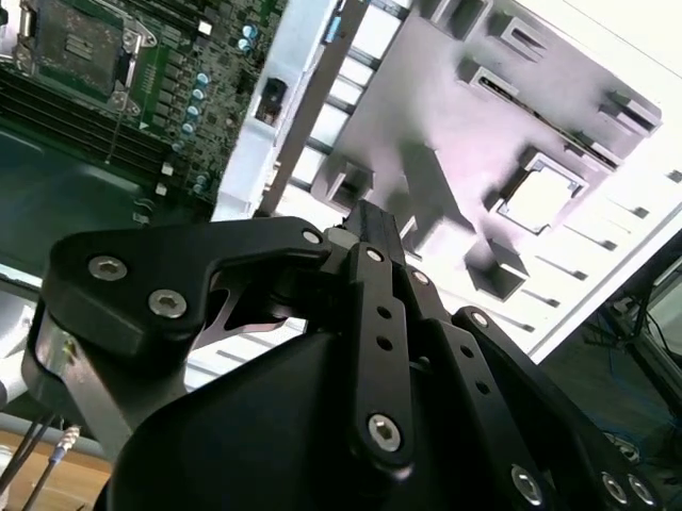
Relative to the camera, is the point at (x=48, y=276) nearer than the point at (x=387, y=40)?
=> Yes.
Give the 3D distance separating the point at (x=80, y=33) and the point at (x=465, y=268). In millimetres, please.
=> 379 millimetres.
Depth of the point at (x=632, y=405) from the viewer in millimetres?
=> 1732 millimetres.
